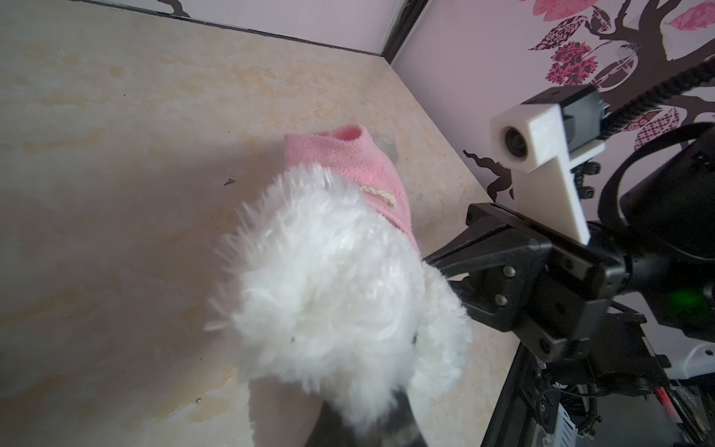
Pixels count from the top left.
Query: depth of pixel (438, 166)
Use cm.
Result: Somewhere near 58.6 centimetres.
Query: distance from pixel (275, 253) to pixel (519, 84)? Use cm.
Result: Approximately 73.8 centimetres.
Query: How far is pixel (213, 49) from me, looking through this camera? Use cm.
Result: Estimated at 40.2 centimetres.
